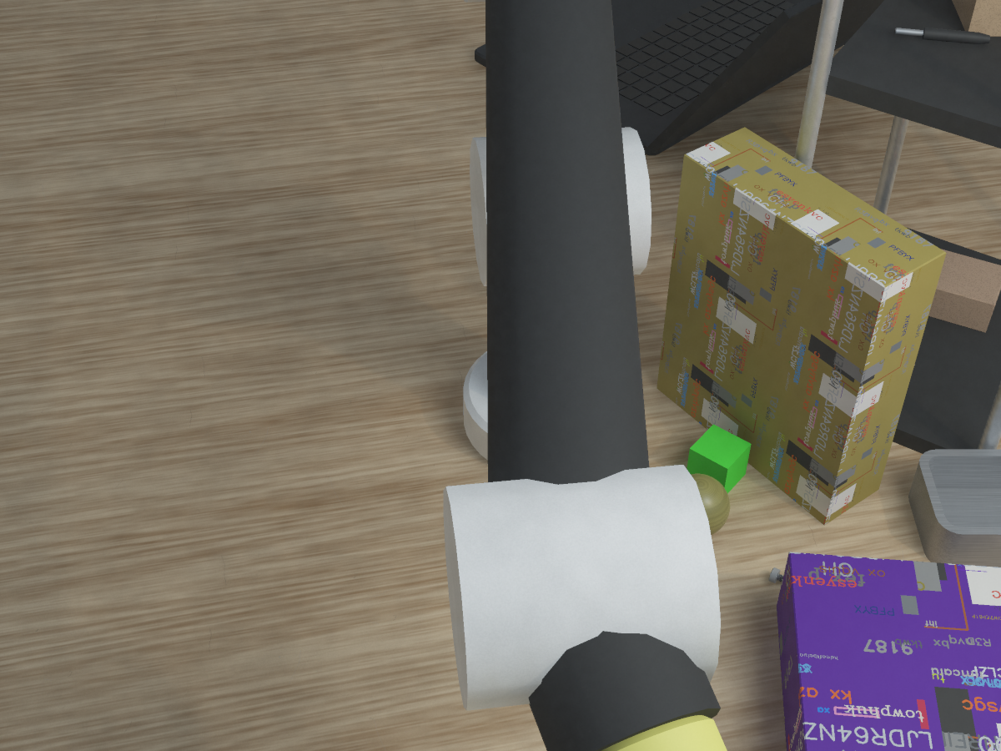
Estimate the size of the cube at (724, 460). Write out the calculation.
Actual span ≈ 4.1 cm
Edge pixels: (694, 444), (745, 471)
Span in the image = sqrt((745 - 694)^2 + (471 - 444)^2) = 58 px
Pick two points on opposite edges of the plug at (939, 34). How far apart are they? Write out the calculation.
Actual span ≈ 5.8 cm
Edge pixels: (895, 30), (989, 39)
Span in the image = sqrt((989 - 895)^2 + (39 - 30)^2) = 94 px
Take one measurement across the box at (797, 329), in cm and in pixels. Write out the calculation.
Actual span ≈ 17.9 cm
Edge pixels: (668, 293), (914, 363)
Span in the image = sqrt((914 - 668)^2 + (363 - 293)^2) = 256 px
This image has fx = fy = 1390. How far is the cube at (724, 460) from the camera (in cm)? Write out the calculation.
Distance from the camera = focal length * actual span / span in the image = 1390 * 4.1 / 58 = 98.3 cm
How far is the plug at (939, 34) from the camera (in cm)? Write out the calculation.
Distance from the camera = focal length * actual span / span in the image = 1390 * 5.8 / 94 = 85.8 cm
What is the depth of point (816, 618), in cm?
81.9
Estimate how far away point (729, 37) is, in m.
1.404
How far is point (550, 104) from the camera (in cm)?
70.0
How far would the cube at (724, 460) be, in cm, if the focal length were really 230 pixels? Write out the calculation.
Distance from the camera = focal length * actual span / span in the image = 230 * 4.1 / 58 = 16.3 cm
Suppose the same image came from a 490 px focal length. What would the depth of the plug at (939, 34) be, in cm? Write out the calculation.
Distance from the camera = focal length * actual span / span in the image = 490 * 5.8 / 94 = 30.2 cm
